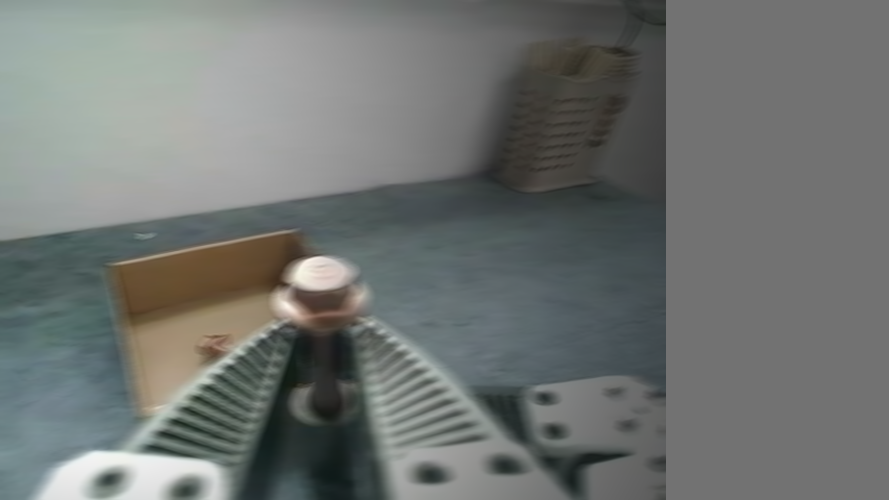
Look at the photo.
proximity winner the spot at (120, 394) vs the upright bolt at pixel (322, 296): the upright bolt at pixel (322, 296)
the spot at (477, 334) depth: 39.7cm
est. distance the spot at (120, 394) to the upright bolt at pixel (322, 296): 26.6cm
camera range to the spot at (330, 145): 55.2cm
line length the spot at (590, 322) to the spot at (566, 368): 7.5cm
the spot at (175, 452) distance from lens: 8.2cm
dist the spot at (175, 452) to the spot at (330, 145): 49.6cm
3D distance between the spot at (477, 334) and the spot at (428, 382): 32.0cm
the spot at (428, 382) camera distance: 9.7cm
